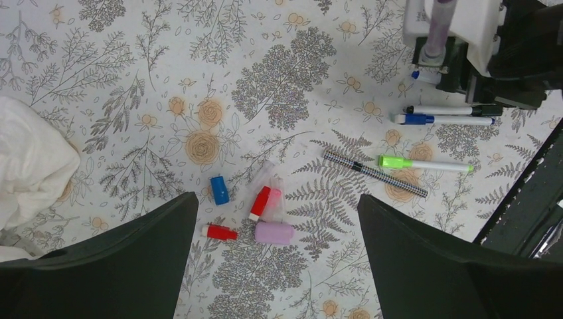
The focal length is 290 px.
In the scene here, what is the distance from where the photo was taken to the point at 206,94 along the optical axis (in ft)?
1.07

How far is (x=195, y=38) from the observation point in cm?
31.9

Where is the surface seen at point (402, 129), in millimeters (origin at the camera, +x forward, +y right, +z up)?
(330, 138, 38)

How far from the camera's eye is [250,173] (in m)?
0.33

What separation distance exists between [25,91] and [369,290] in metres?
0.47

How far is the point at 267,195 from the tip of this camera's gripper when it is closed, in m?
0.18

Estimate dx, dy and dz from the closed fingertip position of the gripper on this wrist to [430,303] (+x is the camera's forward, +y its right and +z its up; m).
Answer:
(-0.070, 0.043, -0.021)

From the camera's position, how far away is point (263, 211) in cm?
33.9

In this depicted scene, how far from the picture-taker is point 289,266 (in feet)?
1.13

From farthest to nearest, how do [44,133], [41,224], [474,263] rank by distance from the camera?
[41,224] → [44,133] → [474,263]

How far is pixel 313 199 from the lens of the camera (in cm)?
33.7

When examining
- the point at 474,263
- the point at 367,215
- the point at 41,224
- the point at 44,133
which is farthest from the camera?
the point at 41,224

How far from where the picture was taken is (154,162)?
1.090 feet

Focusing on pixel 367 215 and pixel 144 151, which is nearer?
pixel 367 215

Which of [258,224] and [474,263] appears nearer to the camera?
[474,263]

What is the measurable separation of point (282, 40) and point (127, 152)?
8.66 inches

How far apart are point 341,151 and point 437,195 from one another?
127 mm

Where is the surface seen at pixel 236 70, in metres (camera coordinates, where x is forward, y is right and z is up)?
(0.323, -0.052, 0.104)

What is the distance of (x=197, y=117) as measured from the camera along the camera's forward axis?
0.33 m

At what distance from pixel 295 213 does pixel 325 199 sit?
39mm

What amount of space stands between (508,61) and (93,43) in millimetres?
396

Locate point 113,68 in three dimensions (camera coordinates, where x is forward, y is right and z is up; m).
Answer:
(0.322, -0.192, 0.107)

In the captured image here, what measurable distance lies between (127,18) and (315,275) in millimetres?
368

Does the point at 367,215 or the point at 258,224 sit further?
the point at 258,224

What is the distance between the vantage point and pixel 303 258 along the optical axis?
1.129 feet

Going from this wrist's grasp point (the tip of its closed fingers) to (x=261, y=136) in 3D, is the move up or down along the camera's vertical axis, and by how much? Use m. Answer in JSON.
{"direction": "up", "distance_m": 0.049}

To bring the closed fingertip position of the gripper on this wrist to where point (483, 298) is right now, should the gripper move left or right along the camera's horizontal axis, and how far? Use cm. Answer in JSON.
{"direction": "right", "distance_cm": 4.4}
